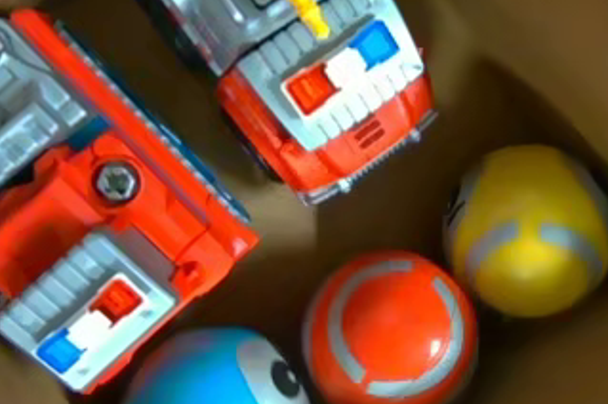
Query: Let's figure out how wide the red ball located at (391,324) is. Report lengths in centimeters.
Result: About 5cm.
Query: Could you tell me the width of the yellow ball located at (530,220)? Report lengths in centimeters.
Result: About 5cm.
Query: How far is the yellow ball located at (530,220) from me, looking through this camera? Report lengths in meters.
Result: About 0.18m.
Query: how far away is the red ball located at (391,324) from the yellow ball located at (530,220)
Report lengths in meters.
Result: About 0.05m.
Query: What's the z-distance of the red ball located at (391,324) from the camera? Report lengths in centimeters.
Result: About 18cm.
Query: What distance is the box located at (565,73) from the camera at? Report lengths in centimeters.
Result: About 18cm.
